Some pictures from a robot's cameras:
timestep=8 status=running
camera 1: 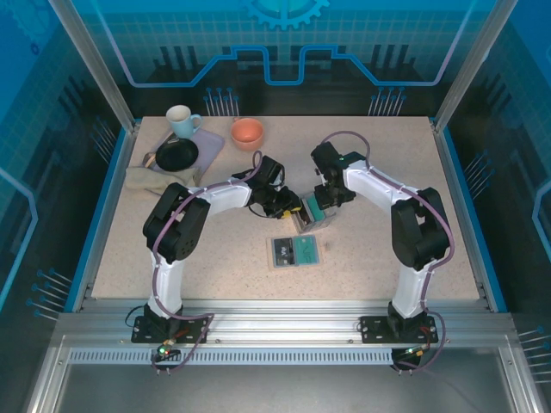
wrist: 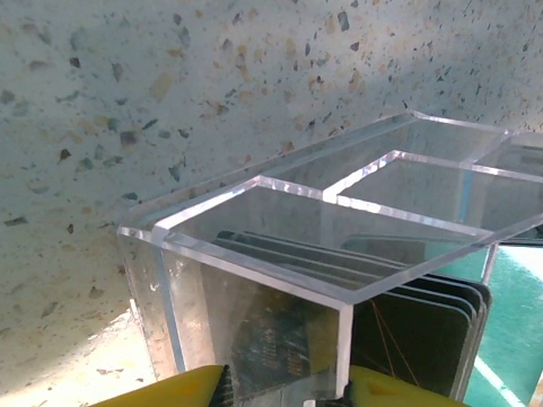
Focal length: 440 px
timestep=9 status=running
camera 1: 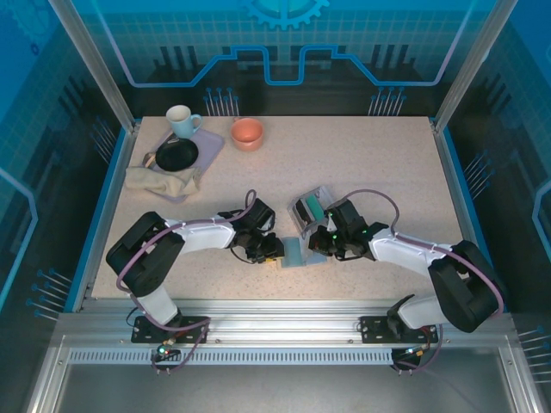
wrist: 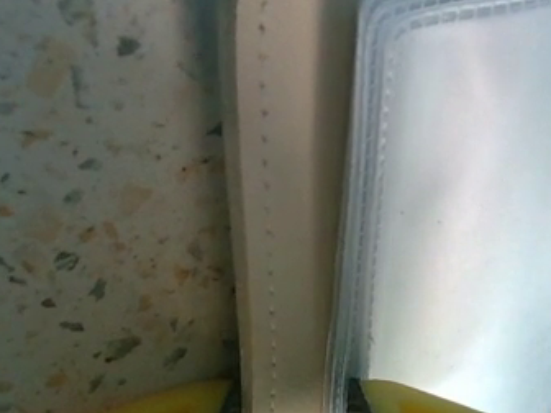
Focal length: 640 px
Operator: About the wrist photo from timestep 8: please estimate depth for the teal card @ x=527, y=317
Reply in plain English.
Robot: The distance between the lens and the teal card @ x=527, y=317 is 10.4 cm.
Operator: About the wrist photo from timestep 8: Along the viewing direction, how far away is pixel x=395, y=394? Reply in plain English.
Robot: From where the picture was taken, pixel x=395, y=394 is about 7.2 cm away.
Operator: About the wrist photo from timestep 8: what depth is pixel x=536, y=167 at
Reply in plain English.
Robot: From the lens, pixel x=536, y=167 is about 11.1 cm away.
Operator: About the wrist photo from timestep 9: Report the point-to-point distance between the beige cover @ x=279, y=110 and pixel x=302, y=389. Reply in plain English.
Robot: The distance of the beige cover @ x=279, y=110 from pixel x=302, y=389 is about 4.3 cm.
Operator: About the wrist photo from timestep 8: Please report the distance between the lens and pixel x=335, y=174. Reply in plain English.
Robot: Looking through the camera, pixel x=335, y=174 is about 11.0 cm away.
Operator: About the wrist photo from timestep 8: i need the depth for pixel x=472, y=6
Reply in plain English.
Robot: The range from the camera to pixel x=472, y=6 is 13.8 cm.
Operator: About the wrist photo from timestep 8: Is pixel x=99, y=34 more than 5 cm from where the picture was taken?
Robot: yes
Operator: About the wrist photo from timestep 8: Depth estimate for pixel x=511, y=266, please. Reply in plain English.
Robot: Seen from the camera, pixel x=511, y=266 lies at a depth of 9.8 cm.
